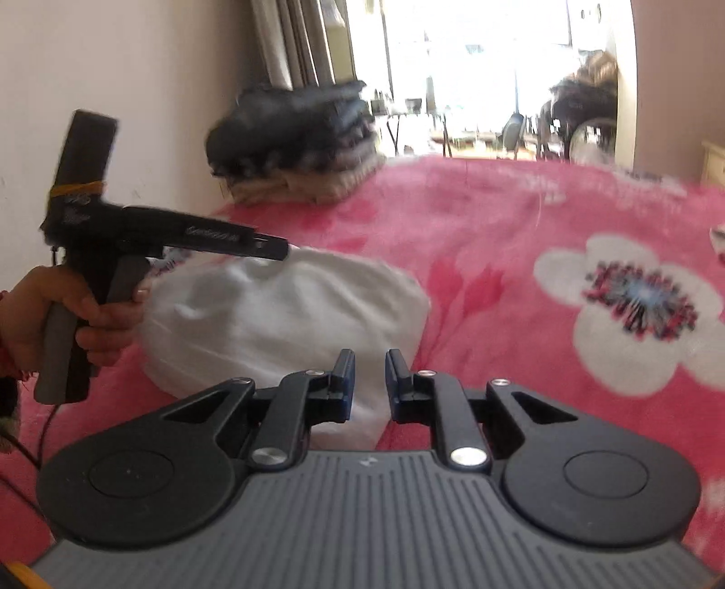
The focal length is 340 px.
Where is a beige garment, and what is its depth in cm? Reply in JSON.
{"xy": [288, 185], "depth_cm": 52.3}
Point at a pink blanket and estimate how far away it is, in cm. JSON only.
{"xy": [580, 285], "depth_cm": 28.6}
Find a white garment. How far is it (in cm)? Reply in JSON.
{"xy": [368, 301], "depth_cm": 23.3}
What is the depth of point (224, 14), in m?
1.207
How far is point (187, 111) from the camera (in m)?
1.163
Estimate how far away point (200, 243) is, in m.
0.180
